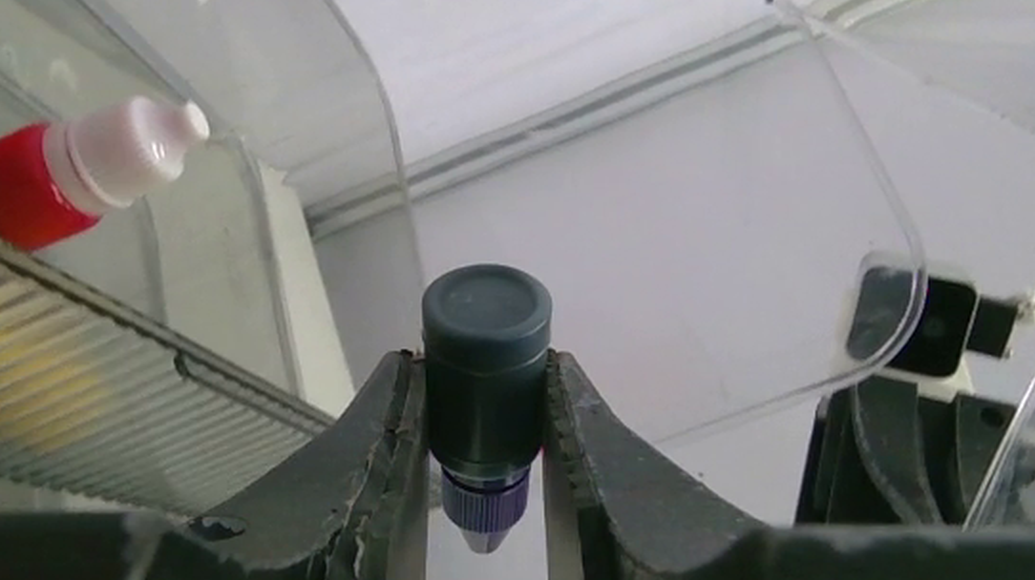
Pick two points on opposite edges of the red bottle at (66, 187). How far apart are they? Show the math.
True size ≈ 1.9 cm
Edge pixels: (40, 124), (85, 230)
Apparent size = sqrt((85 - 40)^2 + (230 - 124)^2) = 115 px
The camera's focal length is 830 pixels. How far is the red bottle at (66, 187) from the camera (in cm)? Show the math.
Distance from the camera = focal length * true size / apparent size = 830 * 1.9 / 115 = 13.7 cm
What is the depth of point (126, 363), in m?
0.134
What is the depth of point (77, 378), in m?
0.134
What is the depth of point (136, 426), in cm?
15.5
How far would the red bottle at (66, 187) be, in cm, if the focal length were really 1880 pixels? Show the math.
Distance from the camera = focal length * true size / apparent size = 1880 * 1.9 / 115 = 31.1 cm
